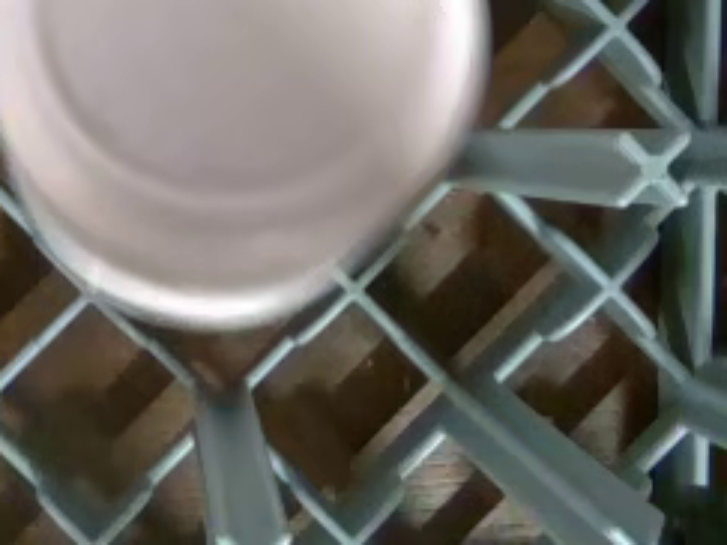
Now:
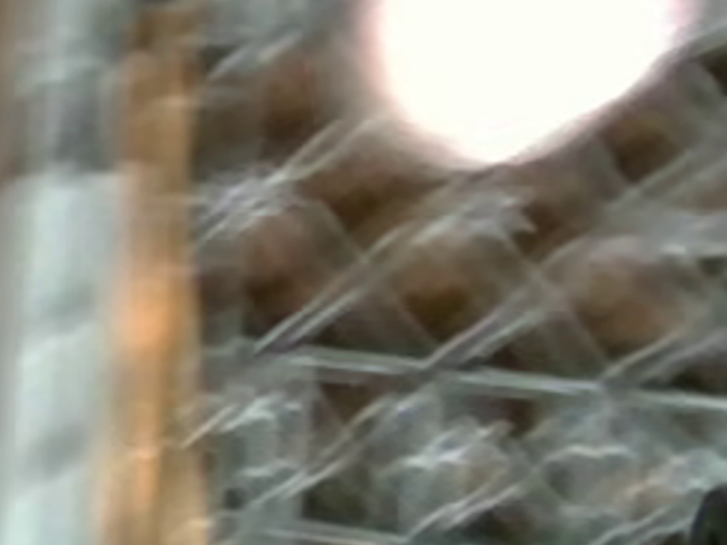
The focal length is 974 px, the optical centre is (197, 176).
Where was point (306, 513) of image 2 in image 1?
out of view
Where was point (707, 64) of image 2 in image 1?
hidden
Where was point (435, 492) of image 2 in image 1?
out of view
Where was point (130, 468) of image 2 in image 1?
out of view
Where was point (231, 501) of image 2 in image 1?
out of view
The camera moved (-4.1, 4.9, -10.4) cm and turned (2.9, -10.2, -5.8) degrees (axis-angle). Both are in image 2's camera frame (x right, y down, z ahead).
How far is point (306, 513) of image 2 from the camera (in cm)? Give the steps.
In image 1: out of view, so can't triangulate
Depth ≈ 31.2 cm
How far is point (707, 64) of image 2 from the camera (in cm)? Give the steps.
In image 1: hidden, so can't triangulate
Depth ≈ 29.9 cm
